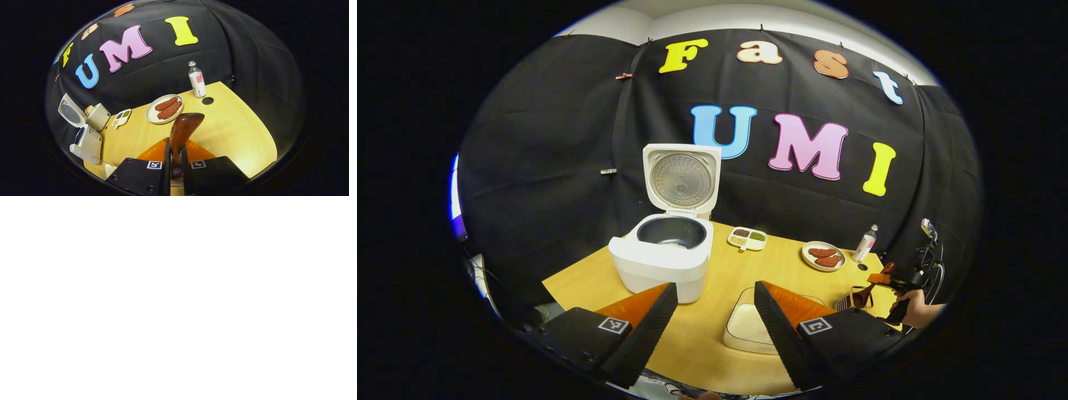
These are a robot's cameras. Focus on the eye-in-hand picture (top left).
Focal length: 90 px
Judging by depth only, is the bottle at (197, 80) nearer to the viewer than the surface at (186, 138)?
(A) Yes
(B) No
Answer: (B)
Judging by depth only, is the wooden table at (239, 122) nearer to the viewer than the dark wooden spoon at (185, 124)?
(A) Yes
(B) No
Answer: (B)
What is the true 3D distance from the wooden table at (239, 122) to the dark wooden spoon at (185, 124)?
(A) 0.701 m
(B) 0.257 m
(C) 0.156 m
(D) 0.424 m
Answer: (B)
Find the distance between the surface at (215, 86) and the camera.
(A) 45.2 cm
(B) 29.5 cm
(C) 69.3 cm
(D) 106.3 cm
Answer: (A)
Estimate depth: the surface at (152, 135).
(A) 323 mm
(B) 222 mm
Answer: (A)
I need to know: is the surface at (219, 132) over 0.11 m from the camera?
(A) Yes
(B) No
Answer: (A)
